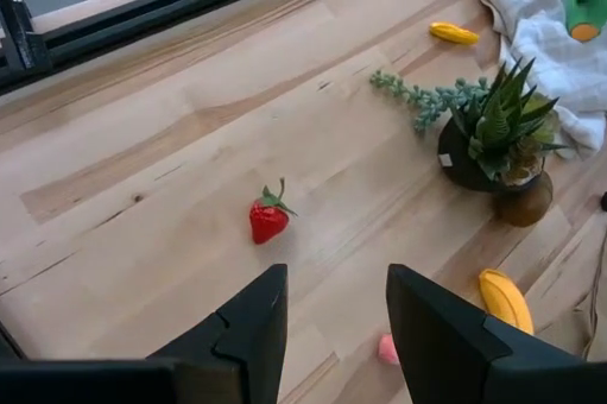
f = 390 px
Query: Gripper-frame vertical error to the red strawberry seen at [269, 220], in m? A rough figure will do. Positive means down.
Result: 0.05
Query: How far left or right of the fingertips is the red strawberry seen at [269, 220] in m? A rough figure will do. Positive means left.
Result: 0.04
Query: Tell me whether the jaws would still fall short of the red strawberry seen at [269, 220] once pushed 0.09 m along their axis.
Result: yes
